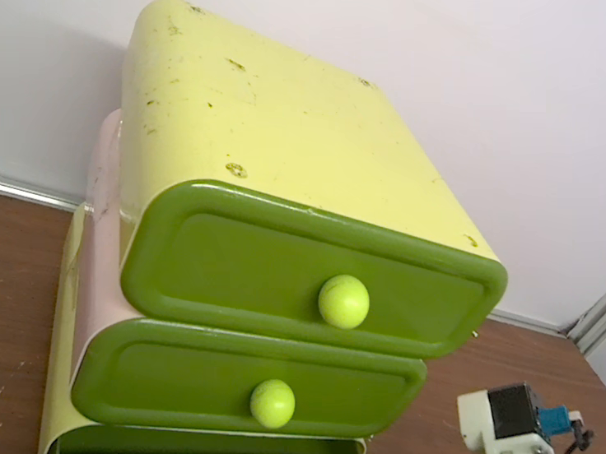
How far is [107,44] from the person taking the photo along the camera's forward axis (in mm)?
455

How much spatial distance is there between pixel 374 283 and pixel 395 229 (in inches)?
1.12

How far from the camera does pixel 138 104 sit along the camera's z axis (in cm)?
26.7

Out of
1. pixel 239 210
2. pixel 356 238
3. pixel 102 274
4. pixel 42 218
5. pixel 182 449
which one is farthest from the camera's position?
pixel 42 218

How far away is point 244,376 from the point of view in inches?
11.32

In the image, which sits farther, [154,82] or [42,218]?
[42,218]

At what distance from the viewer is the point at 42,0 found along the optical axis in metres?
0.426

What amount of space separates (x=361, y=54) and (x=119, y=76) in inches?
8.58

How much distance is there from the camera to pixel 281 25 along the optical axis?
1.558 ft

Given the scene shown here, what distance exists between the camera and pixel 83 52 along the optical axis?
455mm

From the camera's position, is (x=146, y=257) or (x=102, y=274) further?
(x=102, y=274)

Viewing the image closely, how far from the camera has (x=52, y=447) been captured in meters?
0.294

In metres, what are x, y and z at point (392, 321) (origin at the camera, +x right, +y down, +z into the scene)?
(0.046, 0.045, 0.289)

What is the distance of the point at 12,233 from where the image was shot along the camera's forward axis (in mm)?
461

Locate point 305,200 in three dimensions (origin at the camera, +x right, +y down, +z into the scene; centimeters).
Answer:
(0.1, -1.1, 23.5)

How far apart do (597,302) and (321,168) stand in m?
0.698

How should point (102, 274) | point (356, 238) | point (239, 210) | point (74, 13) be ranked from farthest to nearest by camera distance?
1. point (74, 13)
2. point (102, 274)
3. point (356, 238)
4. point (239, 210)

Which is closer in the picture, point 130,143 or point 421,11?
point 130,143

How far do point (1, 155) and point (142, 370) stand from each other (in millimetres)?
322

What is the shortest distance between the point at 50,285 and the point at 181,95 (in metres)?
0.252

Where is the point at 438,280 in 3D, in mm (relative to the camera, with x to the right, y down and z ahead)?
(67, 24, 276)

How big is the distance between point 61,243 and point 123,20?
18.4 cm

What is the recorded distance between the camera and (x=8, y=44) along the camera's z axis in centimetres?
44.0
